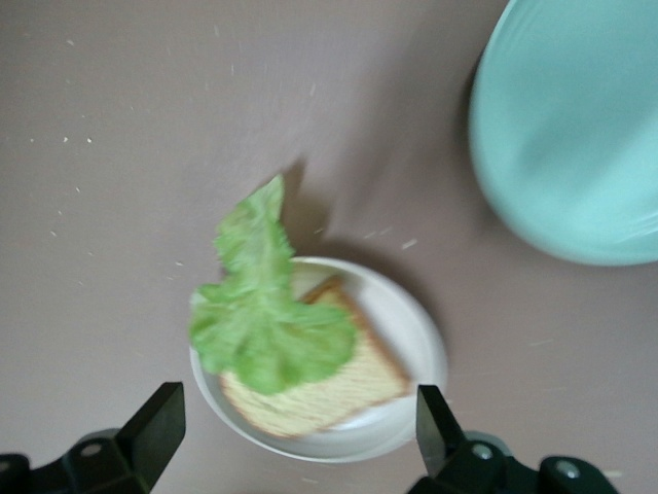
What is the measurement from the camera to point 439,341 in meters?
0.324

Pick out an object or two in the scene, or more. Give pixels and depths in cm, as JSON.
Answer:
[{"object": "ruffled green lettuce leaf", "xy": [265, 324], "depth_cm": 24.7}, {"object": "mint-green plate", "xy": [575, 135], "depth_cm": 25.1}, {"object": "beige plate", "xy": [413, 340], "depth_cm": 30.6}]

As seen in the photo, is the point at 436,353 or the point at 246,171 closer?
the point at 246,171

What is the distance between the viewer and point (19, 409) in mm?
420

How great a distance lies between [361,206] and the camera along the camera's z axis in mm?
291

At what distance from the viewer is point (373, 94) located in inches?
10.32

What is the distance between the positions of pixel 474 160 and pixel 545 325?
14.9 centimetres

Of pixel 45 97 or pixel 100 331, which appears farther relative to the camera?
pixel 100 331

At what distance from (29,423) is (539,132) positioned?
557mm

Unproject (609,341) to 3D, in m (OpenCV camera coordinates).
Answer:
(0.216, 0.072, 0.306)

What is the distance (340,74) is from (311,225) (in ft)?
0.354

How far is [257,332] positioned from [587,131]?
0.243 metres

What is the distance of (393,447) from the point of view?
37.5 centimetres

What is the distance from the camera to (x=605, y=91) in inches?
9.45

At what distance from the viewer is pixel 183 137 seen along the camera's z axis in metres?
0.289

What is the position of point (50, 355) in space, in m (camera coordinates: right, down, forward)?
(-0.275, 0.105, 0.385)

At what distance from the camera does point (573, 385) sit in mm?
325
